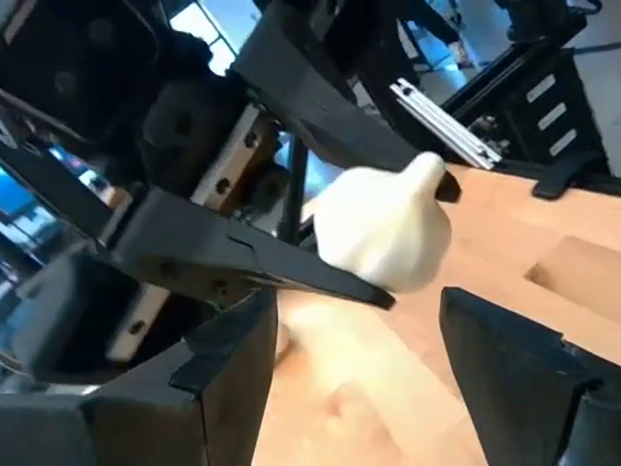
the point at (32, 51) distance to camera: 11.8 cm.
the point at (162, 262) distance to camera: 13.2 cm.
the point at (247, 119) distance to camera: 15.8 cm.
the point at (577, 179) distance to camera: 33.1 cm.
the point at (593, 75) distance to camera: 183.0 cm.
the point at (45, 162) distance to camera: 43.0 cm.
